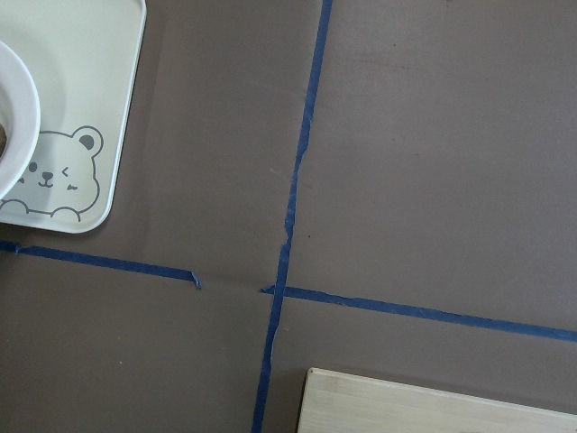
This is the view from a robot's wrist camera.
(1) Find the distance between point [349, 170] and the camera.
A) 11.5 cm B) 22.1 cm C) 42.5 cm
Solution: C)
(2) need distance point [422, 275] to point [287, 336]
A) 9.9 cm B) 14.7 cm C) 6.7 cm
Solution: B)
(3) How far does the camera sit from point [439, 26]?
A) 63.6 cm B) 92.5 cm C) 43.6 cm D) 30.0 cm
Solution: C)
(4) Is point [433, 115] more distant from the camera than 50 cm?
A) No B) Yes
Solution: A)
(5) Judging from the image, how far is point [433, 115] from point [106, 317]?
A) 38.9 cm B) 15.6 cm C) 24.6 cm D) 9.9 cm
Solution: A)
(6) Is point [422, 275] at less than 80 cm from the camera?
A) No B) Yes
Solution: B)
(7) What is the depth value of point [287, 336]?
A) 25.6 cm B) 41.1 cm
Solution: B)
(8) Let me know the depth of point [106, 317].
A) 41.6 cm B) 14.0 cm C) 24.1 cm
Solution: A)
